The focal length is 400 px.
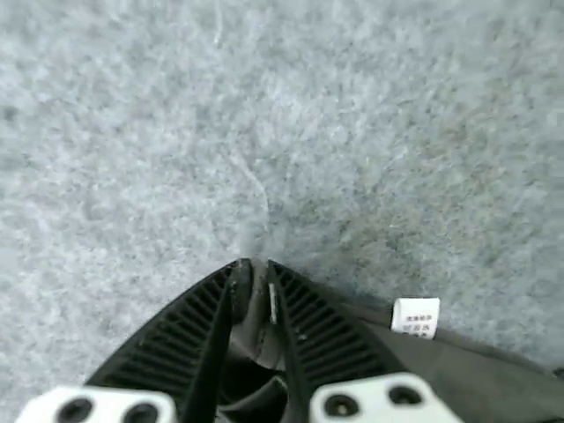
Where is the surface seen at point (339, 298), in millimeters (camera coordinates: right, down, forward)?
(23, 31, 135)

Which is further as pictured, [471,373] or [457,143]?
[471,373]

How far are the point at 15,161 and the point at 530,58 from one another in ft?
0.475

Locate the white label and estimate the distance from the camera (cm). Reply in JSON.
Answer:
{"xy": [414, 318], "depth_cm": 13.9}

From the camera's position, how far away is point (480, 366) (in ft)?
0.471

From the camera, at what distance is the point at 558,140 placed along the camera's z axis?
0.118 metres

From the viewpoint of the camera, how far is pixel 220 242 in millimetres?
126

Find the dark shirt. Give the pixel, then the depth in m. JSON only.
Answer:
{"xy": [476, 371], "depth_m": 0.143}

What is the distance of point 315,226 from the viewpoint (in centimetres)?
12.5

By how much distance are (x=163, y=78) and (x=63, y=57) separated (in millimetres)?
25

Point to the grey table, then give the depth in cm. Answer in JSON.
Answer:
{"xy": [265, 106], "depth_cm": 11.1}

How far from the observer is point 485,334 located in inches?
5.64

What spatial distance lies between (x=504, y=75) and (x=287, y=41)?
6.0cm

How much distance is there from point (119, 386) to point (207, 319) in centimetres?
2.9

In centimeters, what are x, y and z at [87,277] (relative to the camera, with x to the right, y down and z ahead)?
(-5.8, 2.2, 12.8)

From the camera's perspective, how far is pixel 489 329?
0.468ft

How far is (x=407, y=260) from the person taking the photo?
0.131 metres

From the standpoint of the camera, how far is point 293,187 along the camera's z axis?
0.120 meters

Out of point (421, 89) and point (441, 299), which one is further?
point (441, 299)
